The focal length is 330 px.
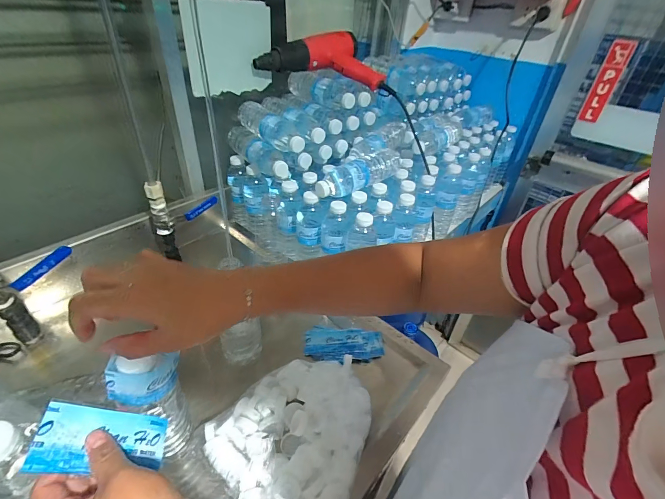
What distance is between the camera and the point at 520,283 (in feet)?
0.919

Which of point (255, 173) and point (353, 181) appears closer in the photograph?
point (353, 181)

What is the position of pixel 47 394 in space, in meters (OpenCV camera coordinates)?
(-0.368, 0.187, 0.428)

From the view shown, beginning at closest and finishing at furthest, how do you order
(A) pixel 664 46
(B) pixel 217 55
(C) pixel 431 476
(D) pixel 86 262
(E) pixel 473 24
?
(C) pixel 431 476 < (D) pixel 86 262 < (B) pixel 217 55 < (E) pixel 473 24 < (A) pixel 664 46

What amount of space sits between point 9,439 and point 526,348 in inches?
16.13

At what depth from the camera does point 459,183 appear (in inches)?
34.23

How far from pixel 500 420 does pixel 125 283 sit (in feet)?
0.960

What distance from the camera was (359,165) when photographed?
2.167ft

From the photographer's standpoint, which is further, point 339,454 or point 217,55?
point 217,55

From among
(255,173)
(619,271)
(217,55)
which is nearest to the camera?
(619,271)

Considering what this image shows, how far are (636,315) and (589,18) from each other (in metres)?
1.101

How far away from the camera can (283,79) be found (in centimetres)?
79.5

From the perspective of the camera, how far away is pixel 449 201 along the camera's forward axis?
0.856 metres

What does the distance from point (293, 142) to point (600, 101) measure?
90.7cm

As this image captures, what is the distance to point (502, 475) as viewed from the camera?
19.4 cm

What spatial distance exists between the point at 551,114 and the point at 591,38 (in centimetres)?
20.9

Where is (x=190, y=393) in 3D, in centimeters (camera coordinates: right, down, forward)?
(-20.6, 20.9, 48.1)

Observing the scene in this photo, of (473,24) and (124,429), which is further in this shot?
(473,24)

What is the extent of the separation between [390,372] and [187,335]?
1.242 feet

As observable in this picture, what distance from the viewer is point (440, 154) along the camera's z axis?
0.880 metres

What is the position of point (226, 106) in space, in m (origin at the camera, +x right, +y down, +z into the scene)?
(-0.240, -0.325, 0.751)

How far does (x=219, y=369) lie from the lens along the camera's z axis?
512 millimetres

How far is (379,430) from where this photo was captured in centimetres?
48.7
